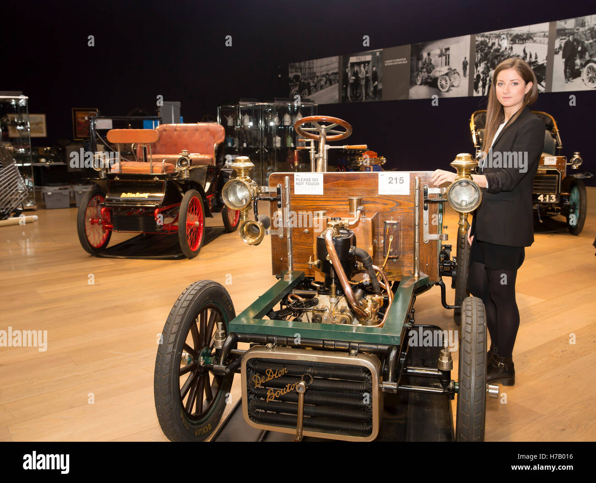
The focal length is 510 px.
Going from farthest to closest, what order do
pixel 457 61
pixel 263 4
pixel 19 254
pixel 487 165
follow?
1. pixel 263 4
2. pixel 457 61
3. pixel 19 254
4. pixel 487 165

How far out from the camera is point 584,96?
8359 mm

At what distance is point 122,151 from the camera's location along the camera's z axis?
633cm

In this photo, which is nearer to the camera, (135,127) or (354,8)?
(135,127)

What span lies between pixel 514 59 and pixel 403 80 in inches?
348

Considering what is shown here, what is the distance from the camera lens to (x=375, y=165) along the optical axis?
9.13 metres

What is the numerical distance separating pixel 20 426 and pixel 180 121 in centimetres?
745

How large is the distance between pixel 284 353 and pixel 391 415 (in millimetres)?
683

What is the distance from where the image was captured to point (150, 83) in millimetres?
11023

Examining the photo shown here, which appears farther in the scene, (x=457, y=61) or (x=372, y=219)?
(x=457, y=61)

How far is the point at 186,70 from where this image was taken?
37.6 feet

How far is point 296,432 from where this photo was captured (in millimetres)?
1787

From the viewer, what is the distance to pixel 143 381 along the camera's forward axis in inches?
104

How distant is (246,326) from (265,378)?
0.67ft

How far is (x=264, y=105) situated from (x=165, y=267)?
18.0 feet

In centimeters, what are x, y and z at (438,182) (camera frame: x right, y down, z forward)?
(63, -26, 228)

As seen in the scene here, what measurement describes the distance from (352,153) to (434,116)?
6.00 ft

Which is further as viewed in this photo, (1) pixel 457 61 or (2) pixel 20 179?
(1) pixel 457 61

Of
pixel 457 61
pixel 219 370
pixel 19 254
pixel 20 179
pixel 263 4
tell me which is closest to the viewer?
pixel 219 370

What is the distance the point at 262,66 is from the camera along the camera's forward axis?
12570 mm

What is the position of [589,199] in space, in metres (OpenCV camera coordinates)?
(4.95, -0.71, 8.62)

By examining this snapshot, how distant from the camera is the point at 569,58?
830 cm

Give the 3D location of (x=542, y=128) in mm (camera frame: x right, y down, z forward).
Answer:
(1110, -513, 2307)
